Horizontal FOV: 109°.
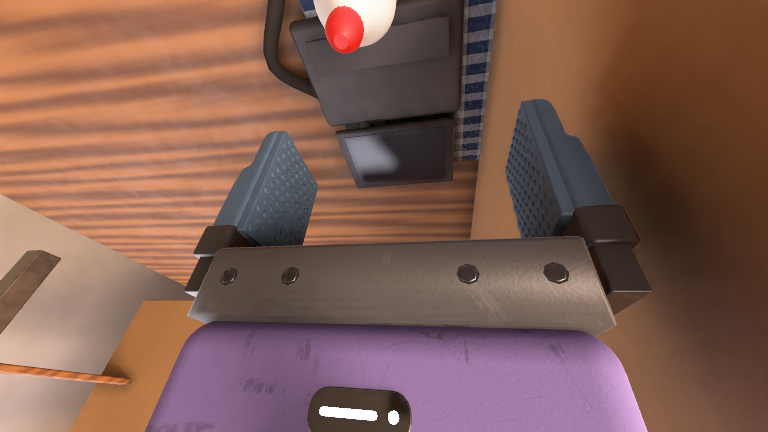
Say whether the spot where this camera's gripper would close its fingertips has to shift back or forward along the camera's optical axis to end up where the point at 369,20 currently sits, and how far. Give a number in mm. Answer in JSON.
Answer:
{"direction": "forward", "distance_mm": 44}

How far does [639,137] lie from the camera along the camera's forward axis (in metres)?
0.090

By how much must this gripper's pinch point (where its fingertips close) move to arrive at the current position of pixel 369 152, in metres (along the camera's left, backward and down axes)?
(0.029, -0.276, -0.062)

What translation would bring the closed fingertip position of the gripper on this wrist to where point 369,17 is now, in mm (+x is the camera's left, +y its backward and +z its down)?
(16, -43, -92)

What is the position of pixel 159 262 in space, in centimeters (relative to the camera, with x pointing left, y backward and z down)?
(70.7, -87.8, 14.6)

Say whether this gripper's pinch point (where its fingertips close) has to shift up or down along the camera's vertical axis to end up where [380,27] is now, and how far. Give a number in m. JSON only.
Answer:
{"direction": "up", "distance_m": 0.095}

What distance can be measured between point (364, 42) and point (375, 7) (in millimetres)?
22

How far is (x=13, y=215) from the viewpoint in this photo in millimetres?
1260

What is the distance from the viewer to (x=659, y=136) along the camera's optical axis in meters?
0.082

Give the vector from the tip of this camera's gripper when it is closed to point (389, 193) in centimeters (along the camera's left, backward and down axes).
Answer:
(-0.3, -39.5, -1.3)

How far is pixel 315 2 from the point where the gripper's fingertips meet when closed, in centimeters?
13.4

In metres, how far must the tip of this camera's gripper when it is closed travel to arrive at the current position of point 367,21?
0.101

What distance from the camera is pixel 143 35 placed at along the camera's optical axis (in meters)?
0.321

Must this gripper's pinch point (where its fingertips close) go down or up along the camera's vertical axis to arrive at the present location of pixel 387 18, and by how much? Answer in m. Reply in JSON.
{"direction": "up", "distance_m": 0.102}

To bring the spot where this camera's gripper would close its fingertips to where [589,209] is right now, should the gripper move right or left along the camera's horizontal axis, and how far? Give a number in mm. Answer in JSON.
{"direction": "right", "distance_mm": 45}

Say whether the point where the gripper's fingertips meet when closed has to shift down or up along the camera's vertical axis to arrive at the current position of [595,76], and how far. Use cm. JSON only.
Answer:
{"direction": "up", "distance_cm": 2.7}

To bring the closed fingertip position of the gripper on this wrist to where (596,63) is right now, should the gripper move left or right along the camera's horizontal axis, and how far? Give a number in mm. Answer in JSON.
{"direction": "right", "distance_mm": 77}

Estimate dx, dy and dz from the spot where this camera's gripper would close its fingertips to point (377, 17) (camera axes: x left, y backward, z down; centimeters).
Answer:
(1.2, -4.8, -9.6)

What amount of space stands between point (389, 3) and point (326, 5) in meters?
0.041

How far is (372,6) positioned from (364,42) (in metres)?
0.023
